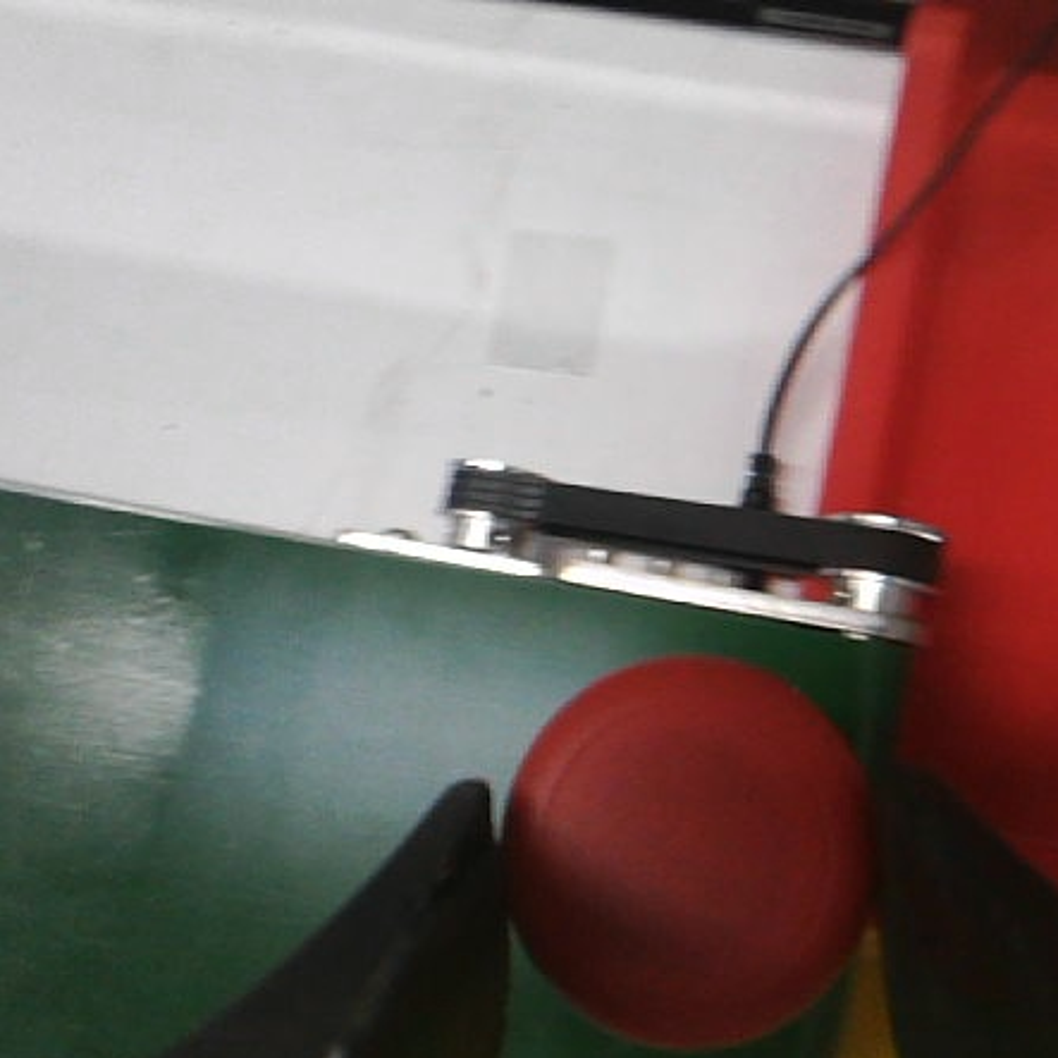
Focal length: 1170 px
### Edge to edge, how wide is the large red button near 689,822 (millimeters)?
34

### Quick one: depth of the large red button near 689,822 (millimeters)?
109

